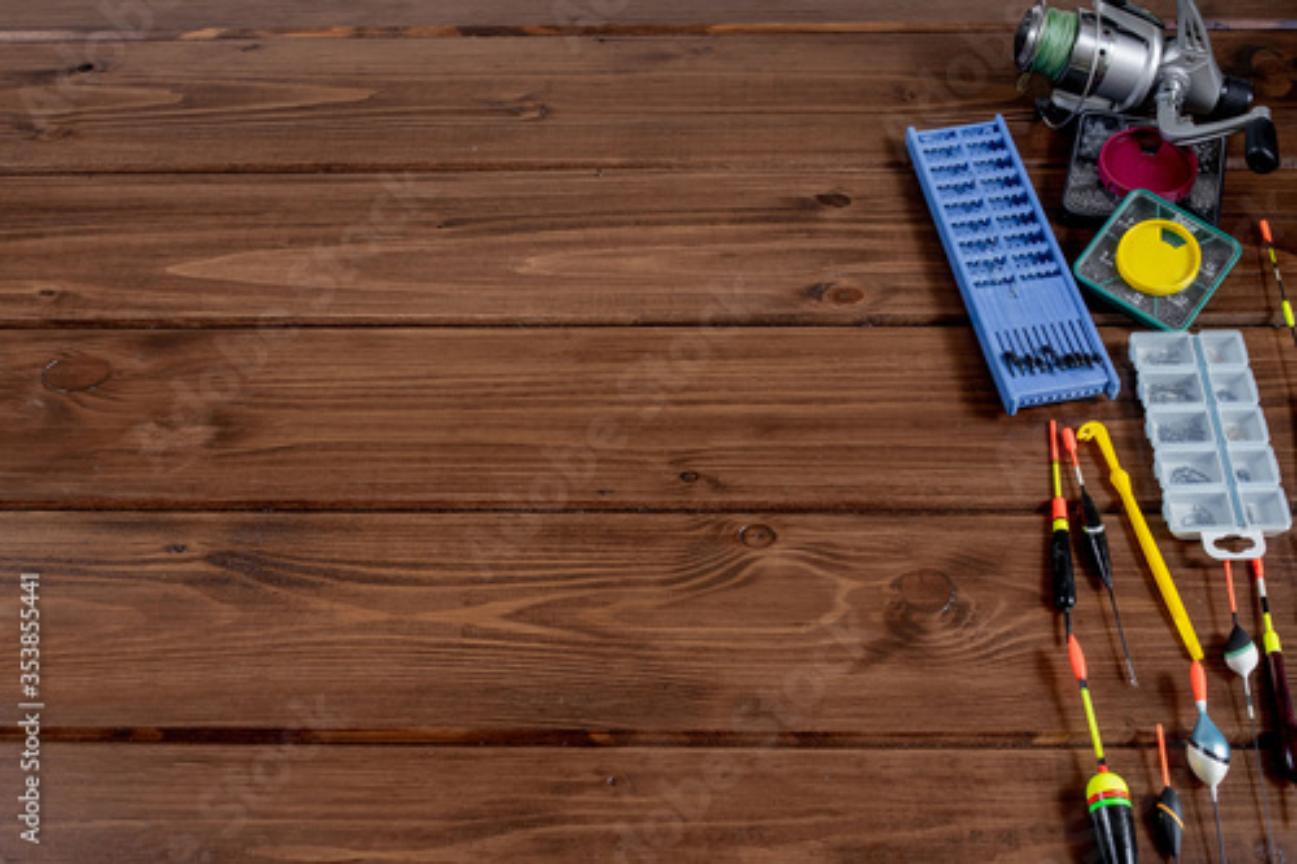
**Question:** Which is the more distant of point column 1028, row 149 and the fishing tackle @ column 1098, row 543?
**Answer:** Point column 1028, row 149

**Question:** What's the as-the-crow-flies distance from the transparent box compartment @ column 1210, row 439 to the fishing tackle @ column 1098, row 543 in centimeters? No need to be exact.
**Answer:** 9 cm

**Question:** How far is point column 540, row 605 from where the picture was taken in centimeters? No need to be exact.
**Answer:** 82 cm

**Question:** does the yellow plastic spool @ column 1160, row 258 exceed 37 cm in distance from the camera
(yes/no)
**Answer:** Yes

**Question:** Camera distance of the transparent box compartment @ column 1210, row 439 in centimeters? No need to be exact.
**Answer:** 84 cm

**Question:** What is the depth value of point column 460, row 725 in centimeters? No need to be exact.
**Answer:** 79 cm

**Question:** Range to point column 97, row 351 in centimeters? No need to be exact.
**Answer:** 90 cm

